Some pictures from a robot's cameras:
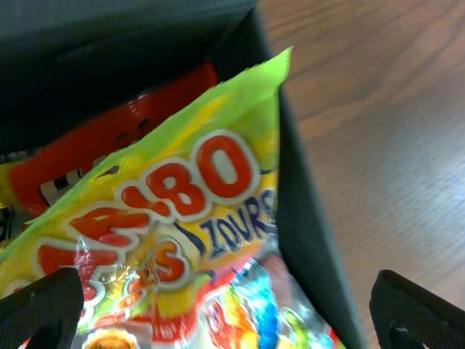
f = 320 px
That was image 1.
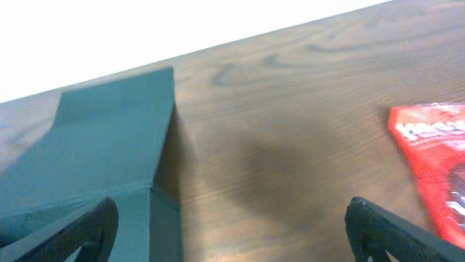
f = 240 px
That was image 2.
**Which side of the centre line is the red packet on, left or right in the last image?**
Right

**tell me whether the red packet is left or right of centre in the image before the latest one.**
Left

